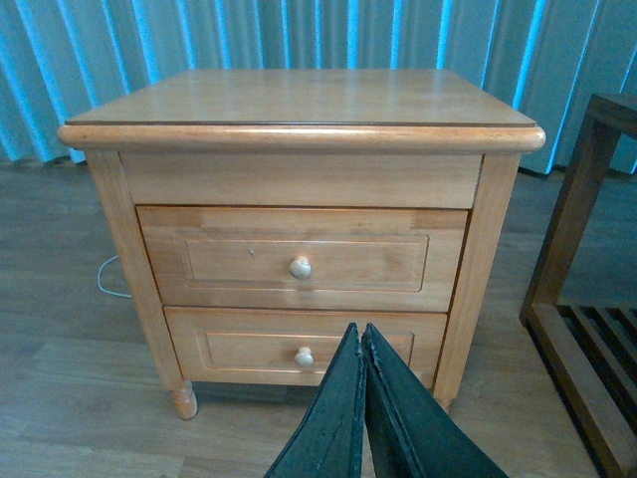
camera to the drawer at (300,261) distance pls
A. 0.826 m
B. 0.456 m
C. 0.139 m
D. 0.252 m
B
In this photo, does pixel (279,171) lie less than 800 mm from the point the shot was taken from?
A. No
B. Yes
B
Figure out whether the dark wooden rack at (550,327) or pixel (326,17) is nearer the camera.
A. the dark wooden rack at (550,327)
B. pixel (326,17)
A
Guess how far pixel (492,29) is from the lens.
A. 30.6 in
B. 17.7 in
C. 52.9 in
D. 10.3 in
C
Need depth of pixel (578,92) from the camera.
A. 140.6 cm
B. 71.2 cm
A
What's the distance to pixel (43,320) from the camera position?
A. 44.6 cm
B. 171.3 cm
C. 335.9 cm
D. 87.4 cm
D
